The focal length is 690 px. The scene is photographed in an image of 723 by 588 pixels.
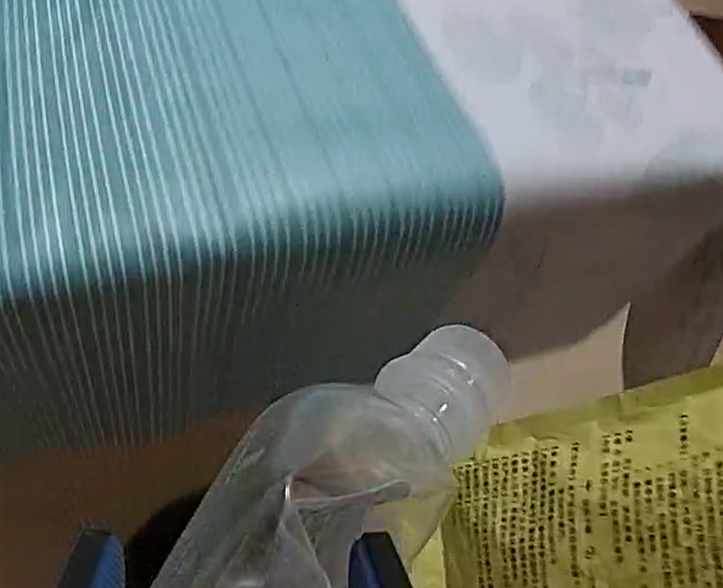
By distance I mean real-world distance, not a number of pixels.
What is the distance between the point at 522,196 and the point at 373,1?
11.2 cm

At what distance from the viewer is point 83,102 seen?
0.227 meters

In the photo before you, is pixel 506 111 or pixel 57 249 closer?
pixel 57 249

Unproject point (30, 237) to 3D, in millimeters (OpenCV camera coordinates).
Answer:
(-102, -19, 198)

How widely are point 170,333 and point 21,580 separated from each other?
71.3 centimetres

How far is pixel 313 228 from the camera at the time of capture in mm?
228

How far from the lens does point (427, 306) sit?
0.954ft

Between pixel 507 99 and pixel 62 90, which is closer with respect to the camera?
pixel 62 90

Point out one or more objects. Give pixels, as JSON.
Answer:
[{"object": "creased yellow printed wrapper", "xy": [649, 542]}, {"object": "crumpled clear plastic bottle", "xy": [294, 555]}]

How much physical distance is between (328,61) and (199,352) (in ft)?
0.411

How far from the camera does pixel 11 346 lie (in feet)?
0.664

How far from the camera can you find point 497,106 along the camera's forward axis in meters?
0.280

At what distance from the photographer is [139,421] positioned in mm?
275

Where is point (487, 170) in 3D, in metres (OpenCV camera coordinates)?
(0.049, -0.047, 0.260)

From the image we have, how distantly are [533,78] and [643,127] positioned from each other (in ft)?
0.191

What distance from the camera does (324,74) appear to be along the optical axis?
0.859 feet

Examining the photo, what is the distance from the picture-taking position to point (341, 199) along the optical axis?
0.771 ft

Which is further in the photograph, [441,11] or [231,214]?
[441,11]
